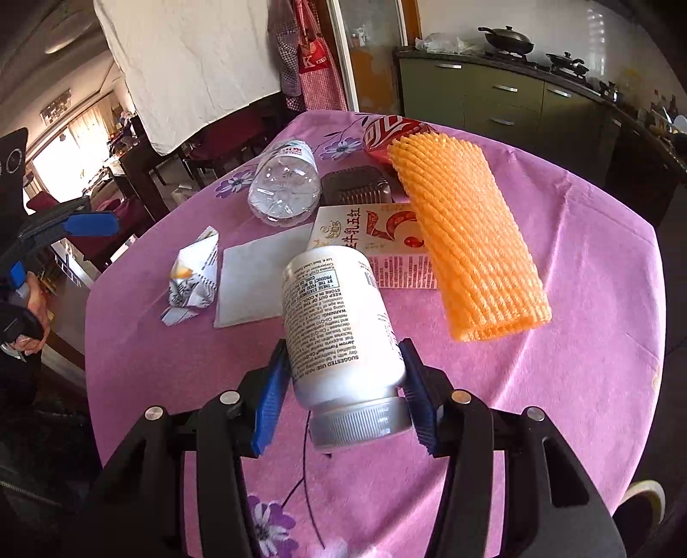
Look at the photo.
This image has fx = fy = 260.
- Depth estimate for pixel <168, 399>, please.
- Depth: 16 cm.
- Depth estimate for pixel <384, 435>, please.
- Depth: 8 cm.
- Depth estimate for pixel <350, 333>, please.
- Depth: 9 cm.
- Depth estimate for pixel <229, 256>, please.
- Depth: 24 cm.
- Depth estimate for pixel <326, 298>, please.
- Depth: 10 cm.
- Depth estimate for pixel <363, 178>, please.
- Depth: 23 cm.
